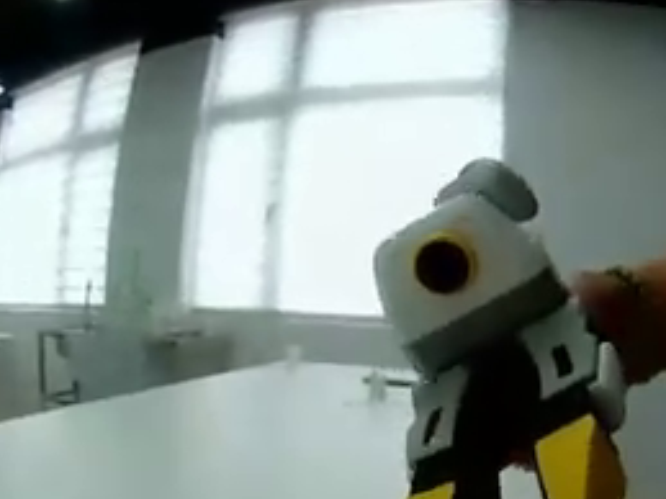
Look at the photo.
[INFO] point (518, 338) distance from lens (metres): 0.22
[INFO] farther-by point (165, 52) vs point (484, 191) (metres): 3.33
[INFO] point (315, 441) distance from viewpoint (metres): 0.97
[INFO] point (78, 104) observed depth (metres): 4.00
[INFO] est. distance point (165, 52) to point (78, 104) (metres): 0.99
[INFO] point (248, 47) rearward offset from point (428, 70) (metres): 0.56
